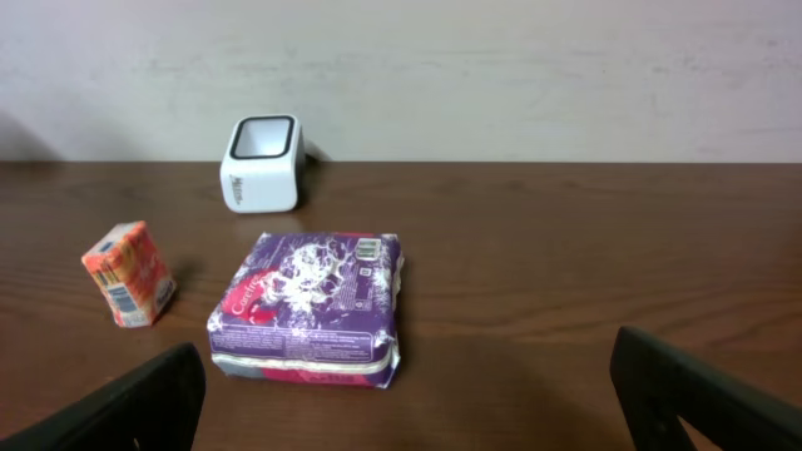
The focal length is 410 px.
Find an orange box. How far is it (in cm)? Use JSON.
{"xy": [123, 263], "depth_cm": 30.6}
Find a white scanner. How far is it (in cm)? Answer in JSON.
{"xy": [263, 158], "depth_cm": 46.5}
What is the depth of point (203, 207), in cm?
51.0
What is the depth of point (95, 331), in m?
0.33
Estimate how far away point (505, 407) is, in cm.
26.3
